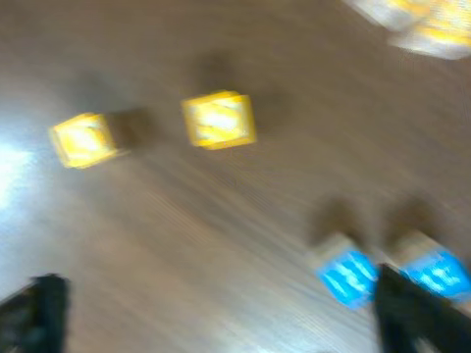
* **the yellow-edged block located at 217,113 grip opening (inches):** 1.9
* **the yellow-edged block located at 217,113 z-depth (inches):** 7.9
